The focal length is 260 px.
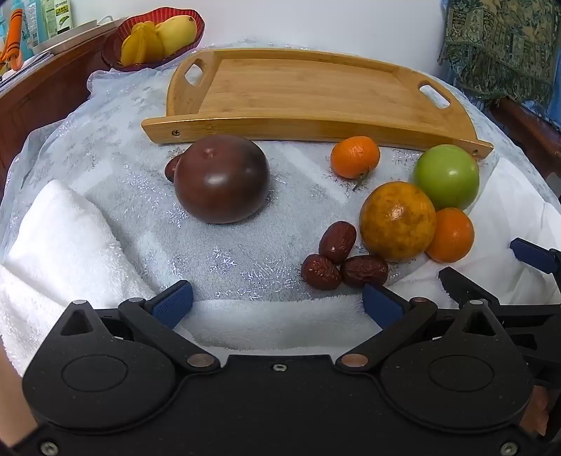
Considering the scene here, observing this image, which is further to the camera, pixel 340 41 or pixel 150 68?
pixel 340 41

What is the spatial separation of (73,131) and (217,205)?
11.54 inches

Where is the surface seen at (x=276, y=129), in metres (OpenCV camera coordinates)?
(-0.002, -0.079, 0.218)

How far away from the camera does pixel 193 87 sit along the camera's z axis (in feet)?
0.840

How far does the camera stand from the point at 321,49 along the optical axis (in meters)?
0.630

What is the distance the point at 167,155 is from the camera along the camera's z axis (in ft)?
0.708

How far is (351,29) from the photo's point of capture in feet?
1.897

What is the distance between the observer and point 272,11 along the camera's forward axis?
537 mm

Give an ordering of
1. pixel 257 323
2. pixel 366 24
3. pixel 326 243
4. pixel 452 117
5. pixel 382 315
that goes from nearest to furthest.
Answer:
pixel 382 315
pixel 257 323
pixel 326 243
pixel 452 117
pixel 366 24

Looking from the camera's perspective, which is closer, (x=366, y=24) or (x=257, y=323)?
(x=257, y=323)

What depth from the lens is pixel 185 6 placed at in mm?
495

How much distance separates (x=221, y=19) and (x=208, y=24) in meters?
0.038

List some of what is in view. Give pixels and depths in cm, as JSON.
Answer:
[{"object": "empty bamboo tray", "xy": [309, 91], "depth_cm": 29.0}, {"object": "rolled white towel", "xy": [60, 232], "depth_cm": 12.6}, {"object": "dark purple fruit", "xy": [222, 179], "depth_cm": 15.3}, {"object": "red bowl", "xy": [116, 42], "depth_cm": 37.1}, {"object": "green apple", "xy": [446, 176], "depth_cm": 16.5}]

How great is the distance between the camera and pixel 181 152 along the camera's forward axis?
0.218 m

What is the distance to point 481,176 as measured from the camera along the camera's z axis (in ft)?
0.758

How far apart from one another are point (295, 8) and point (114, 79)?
1.649ft

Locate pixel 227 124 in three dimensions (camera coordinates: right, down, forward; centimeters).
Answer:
(-4.4, -8.2, 20.9)

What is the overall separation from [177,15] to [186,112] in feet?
1.387
